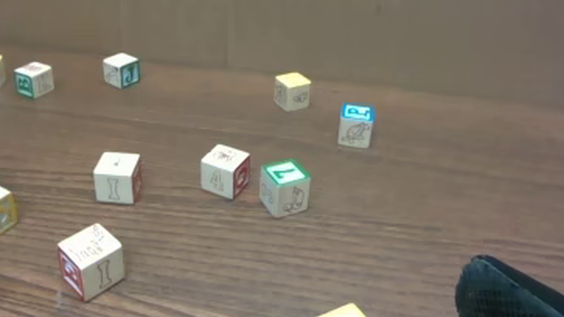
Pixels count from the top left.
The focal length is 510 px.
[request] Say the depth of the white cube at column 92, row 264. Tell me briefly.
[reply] The depth is 0.307 meters.
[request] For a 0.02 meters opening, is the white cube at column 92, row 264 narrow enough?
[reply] No.
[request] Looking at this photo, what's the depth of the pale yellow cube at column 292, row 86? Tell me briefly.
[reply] Somewhere near 0.530 meters.
